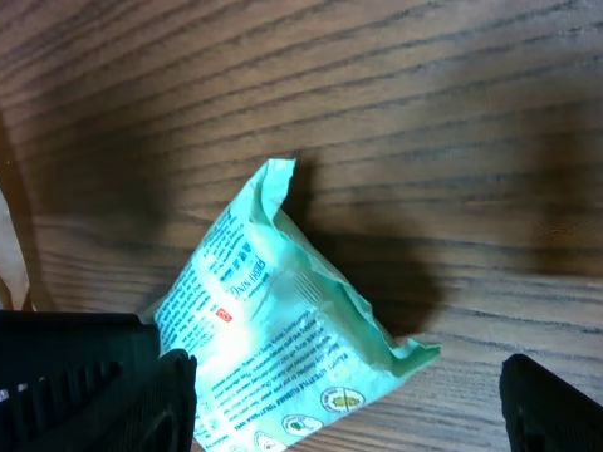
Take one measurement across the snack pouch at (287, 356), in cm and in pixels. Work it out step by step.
Physical span: about 6.8 cm
Edge pixels: (201, 243), (336, 419)
Span in pixels = sqrt((336 - 201)^2 + (419 - 243)^2) = 222 px
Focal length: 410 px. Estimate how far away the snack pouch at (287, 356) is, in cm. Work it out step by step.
Distance from the camera = focal length * physical span / span in pixels = 410 * 6.8 / 222 = 12.6 cm
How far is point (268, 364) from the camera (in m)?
0.124
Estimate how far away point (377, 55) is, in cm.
11.6
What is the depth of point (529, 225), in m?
0.113
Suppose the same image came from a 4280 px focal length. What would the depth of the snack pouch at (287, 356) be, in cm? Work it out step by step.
Distance from the camera = focal length * physical span / span in pixels = 4280 * 6.8 / 222 = 131.1 cm
